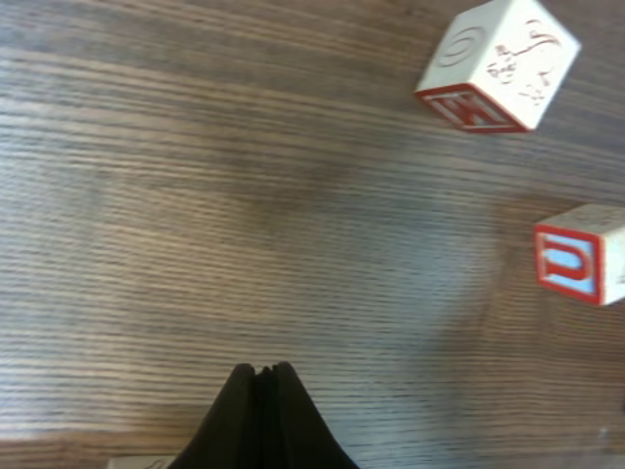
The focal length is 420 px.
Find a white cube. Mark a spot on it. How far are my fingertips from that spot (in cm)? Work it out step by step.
Where the fingertips would meet: at (262, 385), depth ≈ 9.5 cm
White cube: at (507, 51), depth ≈ 12.4 cm
Forward = object depth - fingertip depth = 12.4 - 9.5 = 2.9 cm
Right of the fingertips ≈ 7.3 cm
Down from the fingertips ≈ -8.9 cm
Straight-line distance = √(forward² + right² + down²) = √(2.9² + 7.3² + (-8.9)²) = 11.9 cm
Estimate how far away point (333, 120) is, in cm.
14.6
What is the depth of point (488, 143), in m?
0.165
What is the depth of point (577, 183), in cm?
18.2
